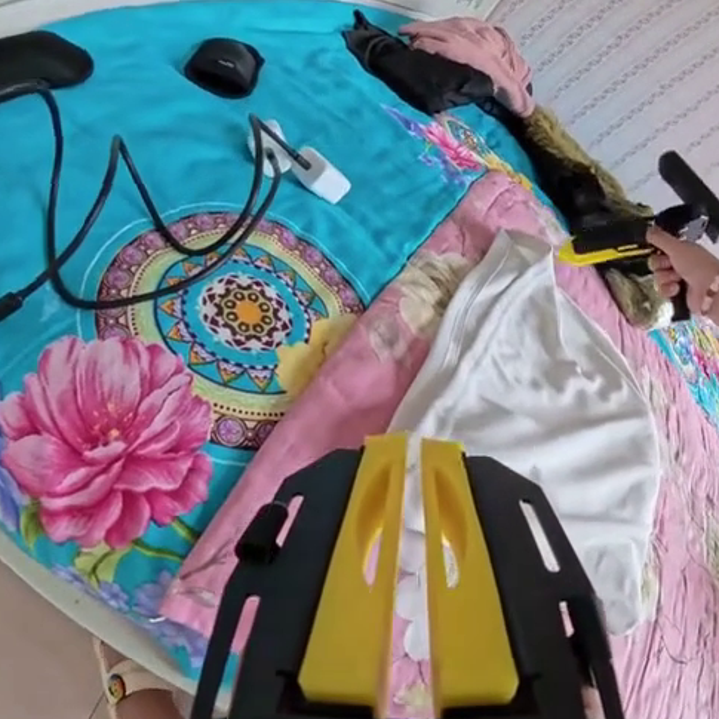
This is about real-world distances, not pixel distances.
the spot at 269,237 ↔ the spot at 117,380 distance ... 19 cm.
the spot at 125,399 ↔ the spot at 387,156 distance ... 52 cm.
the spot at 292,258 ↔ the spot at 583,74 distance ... 214 cm.
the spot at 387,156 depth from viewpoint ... 61 cm.
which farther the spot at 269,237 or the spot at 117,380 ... The spot at 269,237.
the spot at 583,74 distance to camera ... 163 cm.
